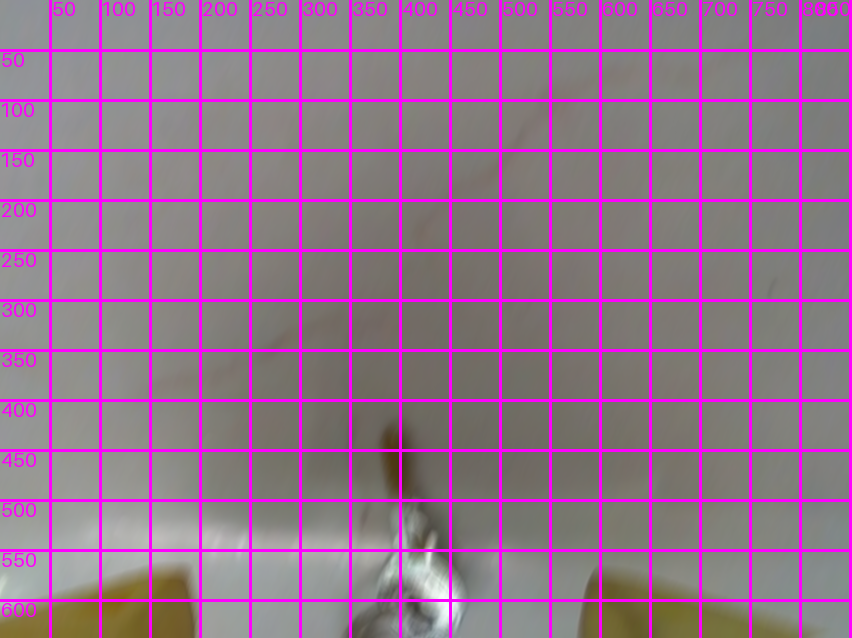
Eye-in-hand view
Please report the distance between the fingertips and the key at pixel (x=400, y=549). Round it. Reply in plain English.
I'd put it at 2 cm.
